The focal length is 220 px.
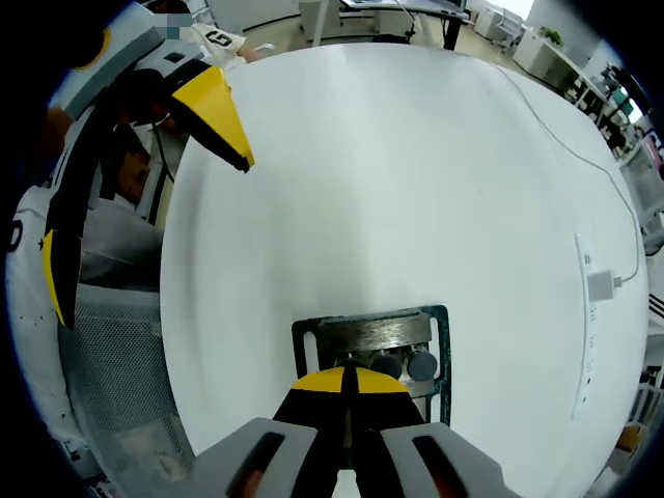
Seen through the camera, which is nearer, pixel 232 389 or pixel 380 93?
pixel 232 389

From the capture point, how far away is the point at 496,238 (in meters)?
0.19

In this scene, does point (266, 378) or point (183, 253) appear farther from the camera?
point (183, 253)

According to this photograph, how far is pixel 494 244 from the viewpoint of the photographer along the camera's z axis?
0.19 metres

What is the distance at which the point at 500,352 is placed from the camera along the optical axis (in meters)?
0.17

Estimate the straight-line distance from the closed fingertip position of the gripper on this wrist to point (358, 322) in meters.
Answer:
0.03

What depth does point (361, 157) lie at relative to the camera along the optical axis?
0.712 ft

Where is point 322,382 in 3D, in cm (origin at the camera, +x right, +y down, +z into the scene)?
(-0.9, 5.2, 8.6)

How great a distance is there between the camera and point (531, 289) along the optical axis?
178mm

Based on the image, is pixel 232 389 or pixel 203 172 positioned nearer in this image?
pixel 232 389

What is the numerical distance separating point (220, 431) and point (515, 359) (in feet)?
1.11

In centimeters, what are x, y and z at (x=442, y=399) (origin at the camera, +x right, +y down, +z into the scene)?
(9.5, 12.9, 16.4)

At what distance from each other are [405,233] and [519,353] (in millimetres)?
185

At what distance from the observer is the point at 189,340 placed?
7.55 inches

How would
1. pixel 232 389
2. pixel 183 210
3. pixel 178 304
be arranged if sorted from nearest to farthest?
pixel 232 389, pixel 178 304, pixel 183 210

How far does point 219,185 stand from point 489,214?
12.26 inches

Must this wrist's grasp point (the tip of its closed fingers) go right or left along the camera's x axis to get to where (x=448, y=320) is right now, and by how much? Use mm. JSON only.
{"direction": "right", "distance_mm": 91}

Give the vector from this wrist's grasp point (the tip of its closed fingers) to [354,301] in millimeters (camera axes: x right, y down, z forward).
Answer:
(6, -29, 65)

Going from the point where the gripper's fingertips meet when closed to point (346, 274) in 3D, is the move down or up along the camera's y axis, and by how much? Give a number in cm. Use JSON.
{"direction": "up", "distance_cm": 5.2}

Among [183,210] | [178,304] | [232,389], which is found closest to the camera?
[232,389]

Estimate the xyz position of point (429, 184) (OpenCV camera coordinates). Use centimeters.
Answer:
(9.0, -8.3, 20.7)

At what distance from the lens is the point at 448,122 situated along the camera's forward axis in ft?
0.73

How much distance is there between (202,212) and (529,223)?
393mm

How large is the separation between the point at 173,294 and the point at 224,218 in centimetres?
11.1

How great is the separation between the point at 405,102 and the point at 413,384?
0.32 m

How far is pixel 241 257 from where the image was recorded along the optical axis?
0.20 metres

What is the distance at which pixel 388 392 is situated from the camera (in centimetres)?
7.7
